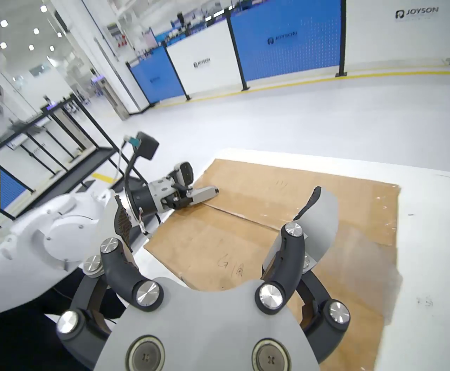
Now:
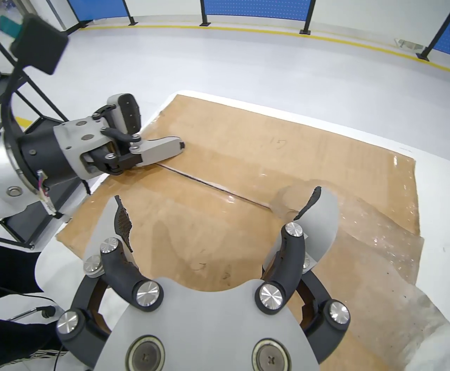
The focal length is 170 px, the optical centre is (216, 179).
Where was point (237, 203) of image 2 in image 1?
[252, 226]
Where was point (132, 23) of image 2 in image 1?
[188, 99]
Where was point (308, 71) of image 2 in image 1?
[346, 109]
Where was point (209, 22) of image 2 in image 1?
[248, 87]
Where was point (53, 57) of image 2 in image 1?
[152, 152]
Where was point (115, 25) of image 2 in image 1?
[176, 103]
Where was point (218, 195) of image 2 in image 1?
[239, 221]
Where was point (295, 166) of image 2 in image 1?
[293, 199]
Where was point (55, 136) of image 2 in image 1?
[149, 189]
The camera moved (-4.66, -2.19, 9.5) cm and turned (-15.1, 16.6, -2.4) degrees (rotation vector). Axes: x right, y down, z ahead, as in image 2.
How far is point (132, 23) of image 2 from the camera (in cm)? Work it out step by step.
In image 1: (188, 99)
Lens distortion: too large to triangulate
Estimated depth ≈ 267.4 cm
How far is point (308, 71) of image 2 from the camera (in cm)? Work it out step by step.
In image 1: (346, 109)
Lens distortion: too large to triangulate
Estimated depth ≈ 160.5 cm
